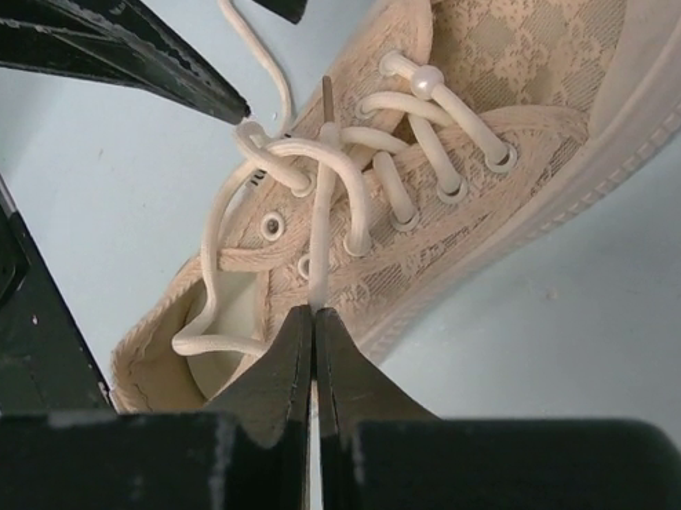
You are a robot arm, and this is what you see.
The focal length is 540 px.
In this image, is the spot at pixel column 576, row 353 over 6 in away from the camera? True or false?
true
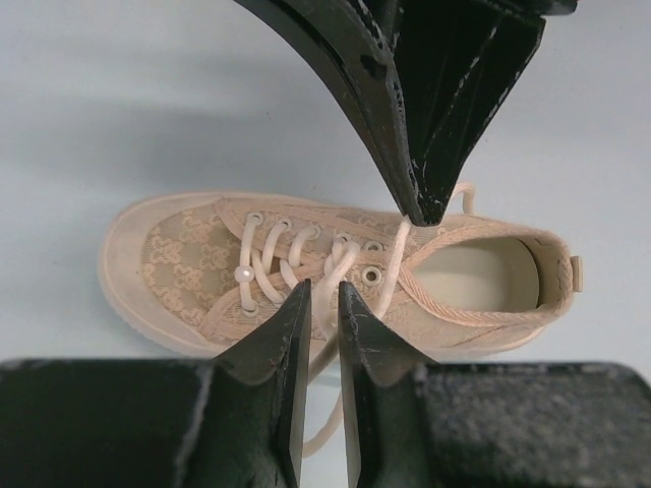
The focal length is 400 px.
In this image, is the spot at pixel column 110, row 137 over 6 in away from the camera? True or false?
true
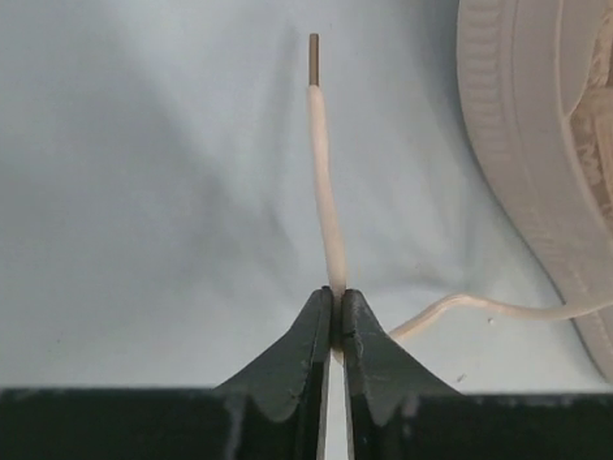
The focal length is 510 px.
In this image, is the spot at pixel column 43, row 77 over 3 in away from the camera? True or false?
true
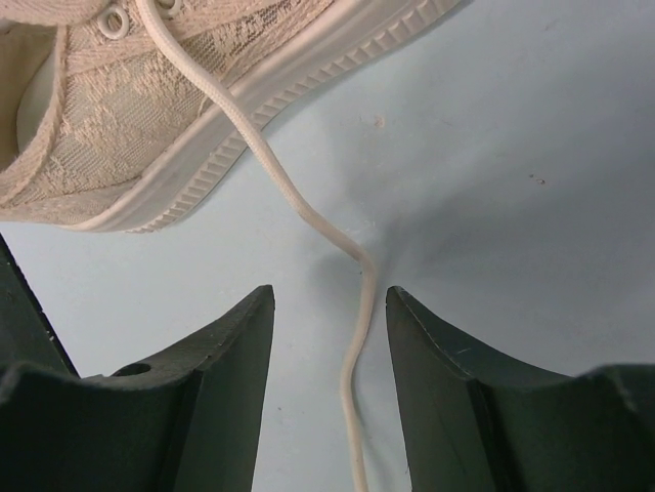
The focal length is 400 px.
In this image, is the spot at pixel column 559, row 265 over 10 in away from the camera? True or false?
false
